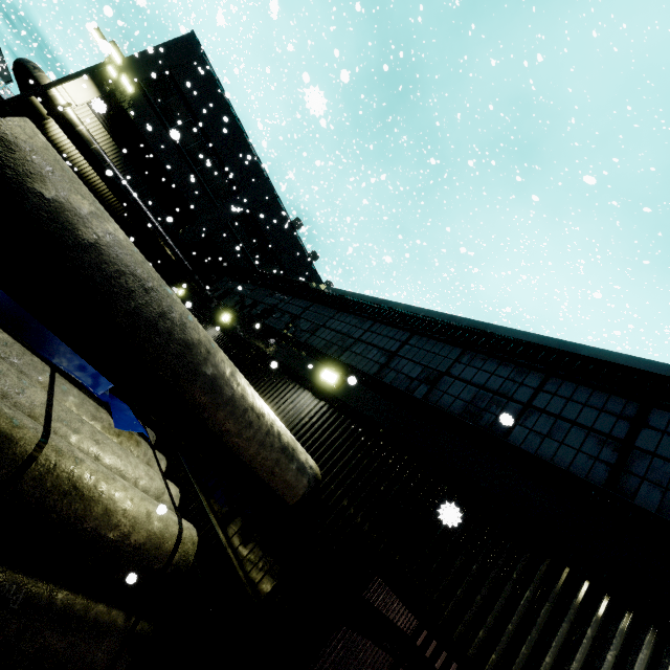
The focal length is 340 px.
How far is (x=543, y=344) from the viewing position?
539 centimetres

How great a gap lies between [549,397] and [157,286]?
17.7 ft

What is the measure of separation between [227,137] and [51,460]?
22165mm

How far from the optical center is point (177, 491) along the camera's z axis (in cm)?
609

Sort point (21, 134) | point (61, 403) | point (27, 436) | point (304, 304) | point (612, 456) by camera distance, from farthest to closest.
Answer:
point (304, 304) > point (61, 403) > point (612, 456) > point (27, 436) > point (21, 134)

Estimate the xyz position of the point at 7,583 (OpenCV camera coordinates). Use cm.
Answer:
(-323, 245, 331)

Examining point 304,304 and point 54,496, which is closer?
point 54,496

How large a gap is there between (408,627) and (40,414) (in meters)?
5.99

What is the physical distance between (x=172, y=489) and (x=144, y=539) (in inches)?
63.2

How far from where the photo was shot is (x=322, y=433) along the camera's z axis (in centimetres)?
605

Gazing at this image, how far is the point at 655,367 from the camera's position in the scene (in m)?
4.39

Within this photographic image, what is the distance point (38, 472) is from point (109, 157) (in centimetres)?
1977

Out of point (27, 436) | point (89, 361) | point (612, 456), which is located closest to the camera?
point (89, 361)

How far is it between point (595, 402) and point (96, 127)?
23.1m

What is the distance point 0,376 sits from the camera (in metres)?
4.13

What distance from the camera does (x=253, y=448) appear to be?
165 inches

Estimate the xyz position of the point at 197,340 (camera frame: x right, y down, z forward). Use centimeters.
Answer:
(-147, 6, 359)

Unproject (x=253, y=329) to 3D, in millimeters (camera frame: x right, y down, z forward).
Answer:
(-2486, -176, 10266)

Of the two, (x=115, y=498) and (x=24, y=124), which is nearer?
(x=24, y=124)

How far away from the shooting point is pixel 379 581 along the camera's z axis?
4117mm

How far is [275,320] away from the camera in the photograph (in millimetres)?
10406

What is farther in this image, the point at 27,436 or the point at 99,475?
the point at 99,475

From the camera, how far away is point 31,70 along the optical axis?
1436cm
